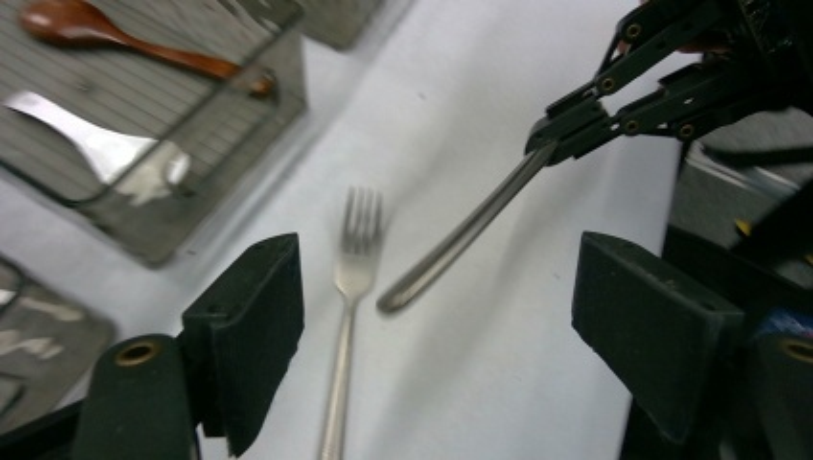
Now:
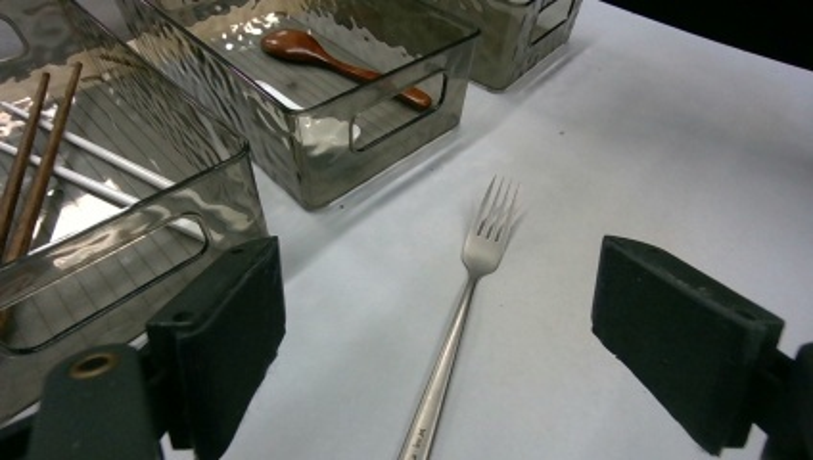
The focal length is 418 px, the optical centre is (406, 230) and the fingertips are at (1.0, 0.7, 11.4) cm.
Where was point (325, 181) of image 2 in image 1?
[163, 222]
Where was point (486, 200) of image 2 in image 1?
[349, 212]
